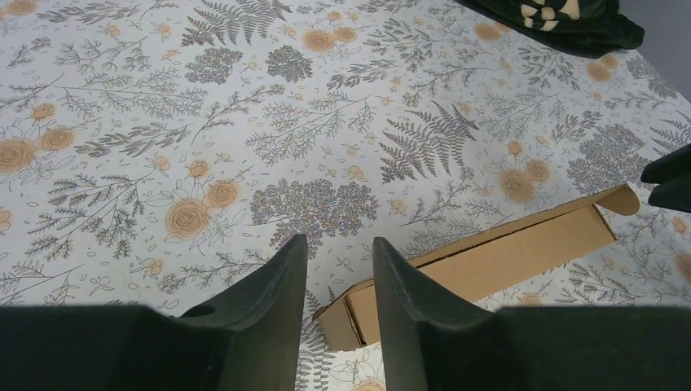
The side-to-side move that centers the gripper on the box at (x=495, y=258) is 3.8 in right.
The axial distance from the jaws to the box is 1.3 in.
